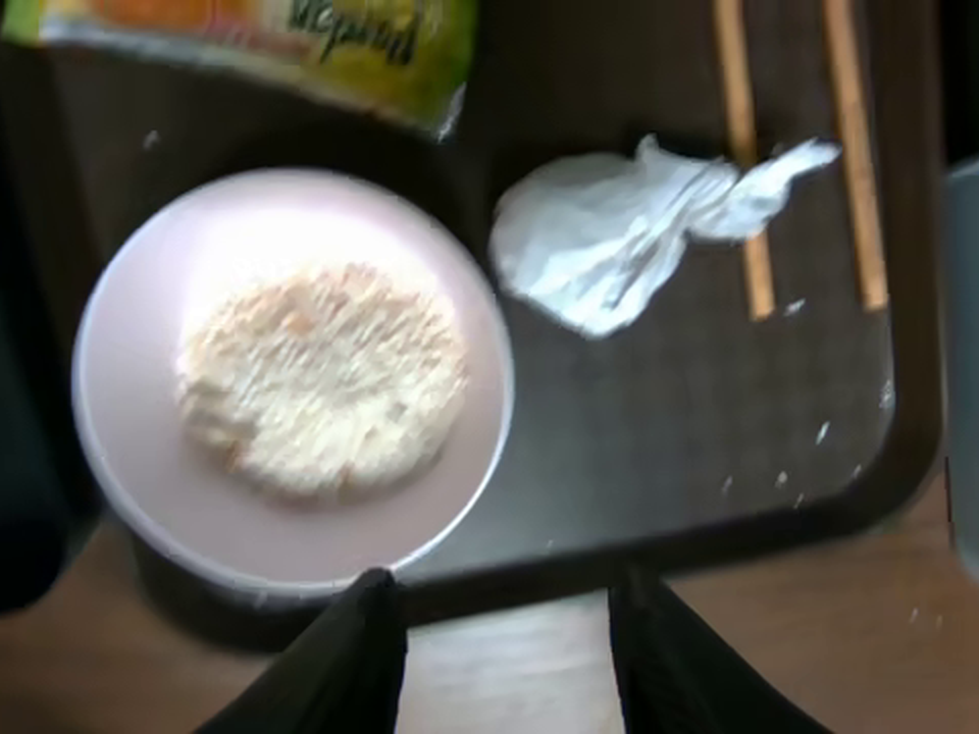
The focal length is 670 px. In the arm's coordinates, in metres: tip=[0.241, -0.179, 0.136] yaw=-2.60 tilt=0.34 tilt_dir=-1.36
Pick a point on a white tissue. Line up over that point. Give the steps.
White tissue: at (598, 217)
Going straight down, the gripper lands at: (452, 414)
Offset right in the image ≈ 0.044 m
Offset up in the image ≈ 0.065 m
Image right, in the arm's axes = (cos(yaw), sin(yaw)) = (cos(-2.60), sin(-2.60)) = (-0.857, -0.516)
Image up, in the arm's axes = (-sin(yaw), cos(yaw)) = (0.516, -0.857)
Move = offset right · image right + offset up · image up = 0.044 · (-0.857, -0.516) + 0.065 · (0.516, -0.857) = (-0.004, -0.078) m
Target = tip + move = (0.241, -0.179) + (-0.004, -0.078) = (0.237, -0.257) m
Distance to move = √((-0.004)² + (-0.078)²) = 0.078 m
Lined up to begin with (within 0.02 m)? 0.078 ≥ 0.02, so no
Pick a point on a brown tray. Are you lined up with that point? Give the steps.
Brown tray: at (670, 472)
Going straight down, the gripper lands at: (452, 414)
Offset right in the image ≈ 0.081 m
Offset up in the image ≈ -0.025 m
Image right, in the arm's axes = (cos(yaw), sin(yaw)) = (cos(-2.60), sin(-2.60)) = (-0.857, -0.516)
Image up, in the arm's axes = (-sin(yaw), cos(yaw)) = (0.516, -0.857)
Move = offset right · image right + offset up · image up = 0.081 · (-0.857, -0.516) + (-0.025) · (0.516, -0.857) = (-0.082, -0.020) m
Target = tip + move = (0.241, -0.179) + (-0.082, -0.020) = (0.159, -0.199) m
Distance to move = √((-0.082)² + (-0.020)²) = 0.084 m
Lined up (within 0.02 m)? 0.084 ≥ 0.02, so no
